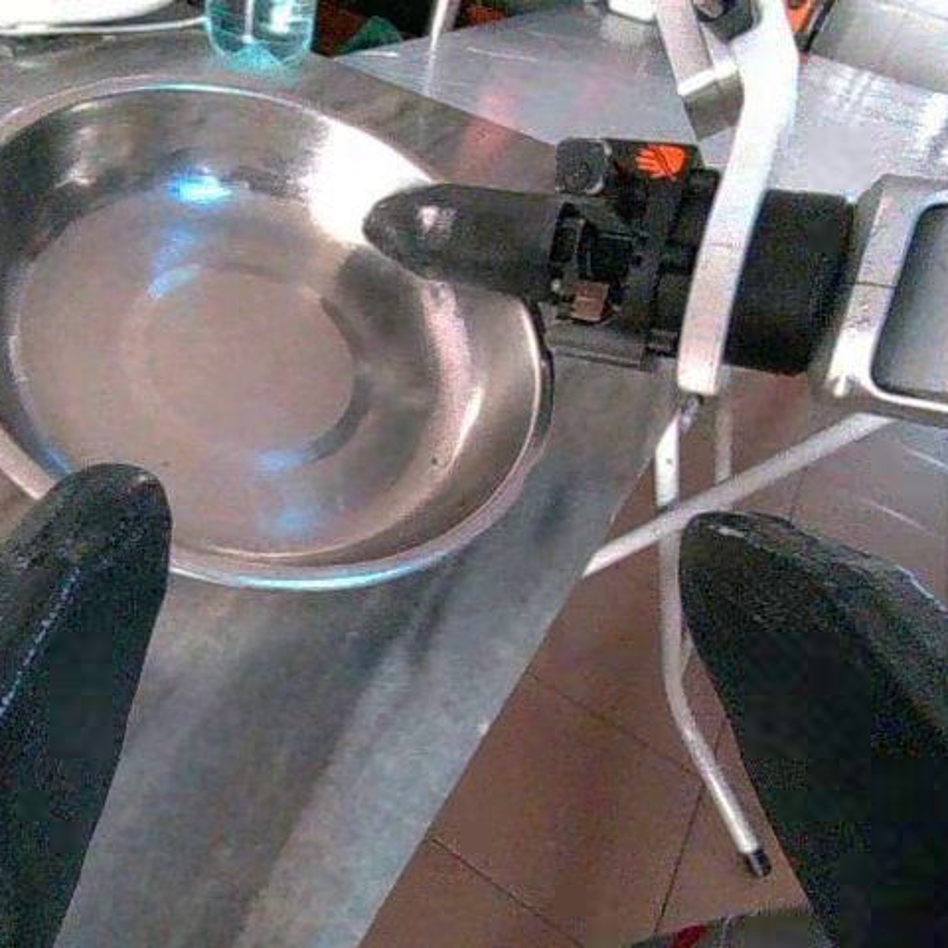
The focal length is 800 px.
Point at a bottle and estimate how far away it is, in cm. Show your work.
Position in the image: (271, 34)
Edge pixels: (208, 32), (313, 32)
Span in the image = 313 - 208 = 105 px
Real span: about 6.4 cm
Distance = focal length * real span / span in the image = 800 * 6.4 / 105 = 48.8 cm
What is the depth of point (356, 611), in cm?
18.2
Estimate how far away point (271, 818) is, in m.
0.145
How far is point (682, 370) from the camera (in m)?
0.195
